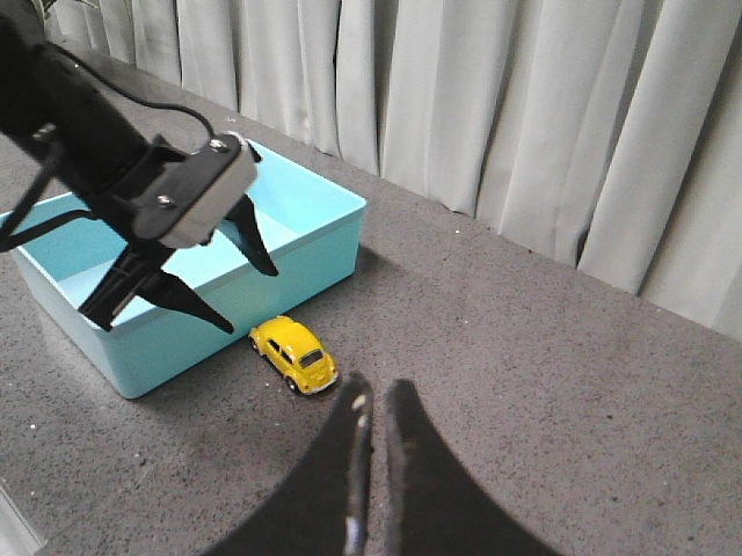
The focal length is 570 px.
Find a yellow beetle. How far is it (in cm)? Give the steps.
Location: (297, 353)
Edge pixels: (277, 369), (314, 336)
Size in pixels = sqrt((314 - 277)^2 + (369 - 336)^2) = 50 px
Physical size: about 4.8 cm
Distance from the camera = focal length * physical size / size in pixels = 570 * 4.8 / 50 = 54.7 cm
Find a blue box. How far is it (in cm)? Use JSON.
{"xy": [305, 207], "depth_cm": 72.4}
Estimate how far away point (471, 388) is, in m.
0.57
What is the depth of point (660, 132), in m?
0.60
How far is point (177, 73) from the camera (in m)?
1.20
